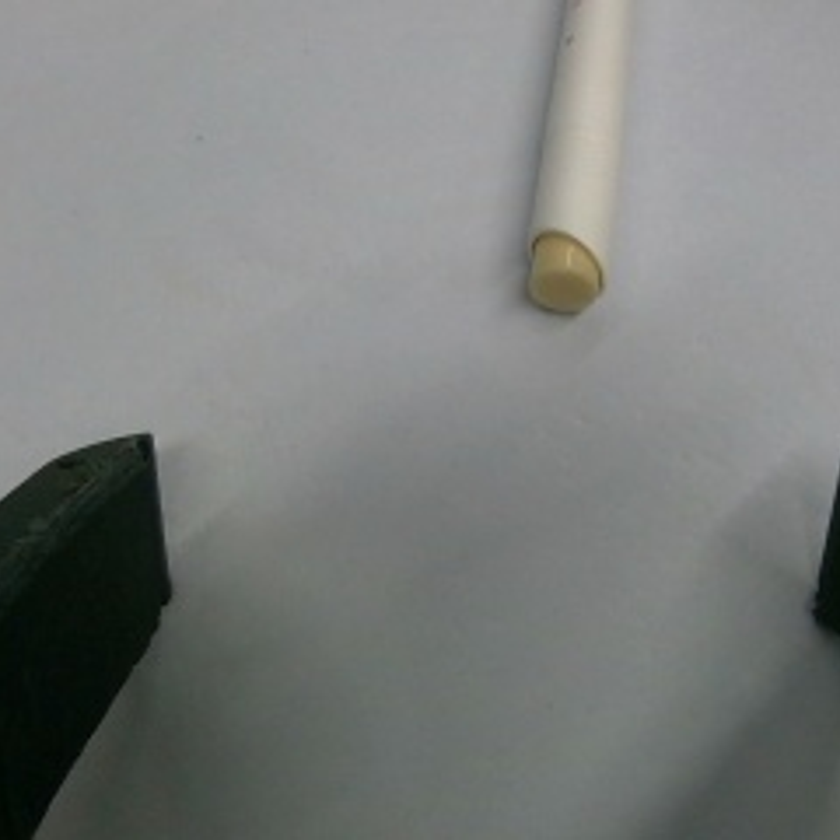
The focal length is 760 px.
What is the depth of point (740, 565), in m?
0.106
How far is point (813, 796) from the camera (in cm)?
9.3
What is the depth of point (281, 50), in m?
0.147
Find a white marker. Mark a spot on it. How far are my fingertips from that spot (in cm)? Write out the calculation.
Where the fingertips would meet: pixel (492, 470), depth: about 11.4 cm
White marker: pixel (579, 148), depth: about 12.7 cm
Ahead = object depth - fingertip depth = 12.7 - 11.4 = 1.3 cm
Right of the fingertips: about 1.6 cm
Down from the fingertips: about -5.3 cm
Straight-line distance = sqrt(ahead^2 + right^2 + down^2) = sqrt(1.3^2 + 1.6^2 + (-5.3)^2) = 5.7 cm
